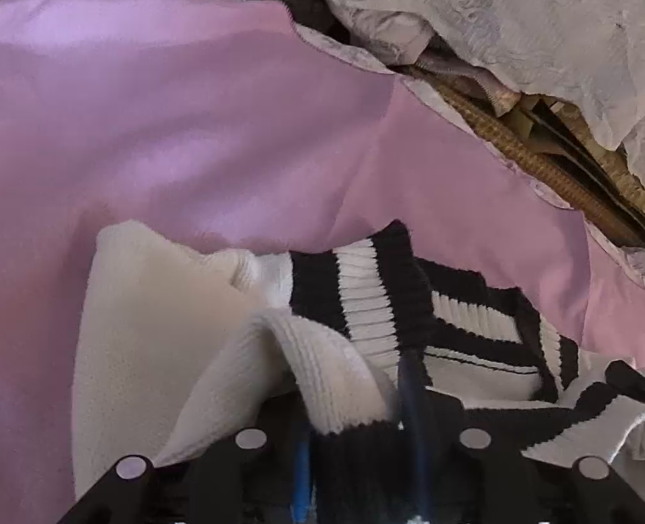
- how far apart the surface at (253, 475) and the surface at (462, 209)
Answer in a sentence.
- The straight-line distance between the surface at (253, 475) and the surface at (462, 209) is 0.241 m.
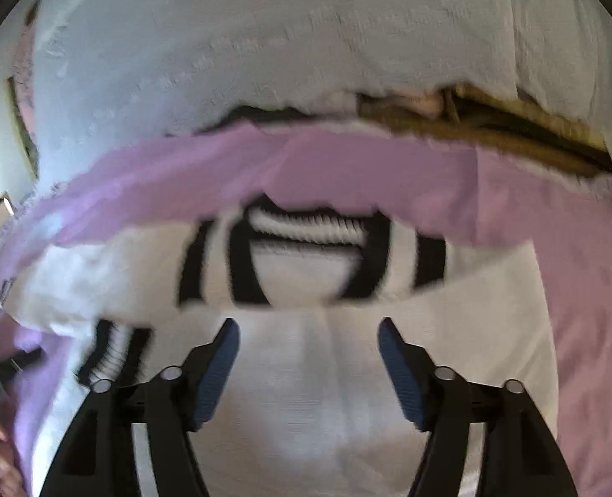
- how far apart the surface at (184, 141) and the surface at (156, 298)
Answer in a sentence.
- The straight-line distance between the surface at (184, 141) and the surface at (156, 298) is 0.349 m.
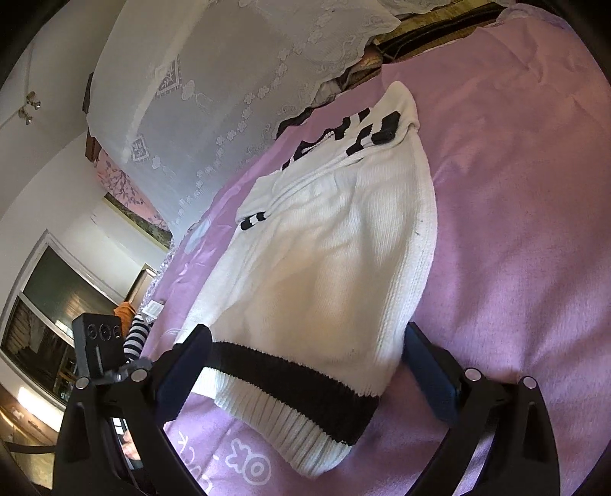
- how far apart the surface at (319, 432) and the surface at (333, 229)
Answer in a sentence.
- The straight-line distance between the surface at (319, 432) and the surface at (333, 229) is 0.155 m.
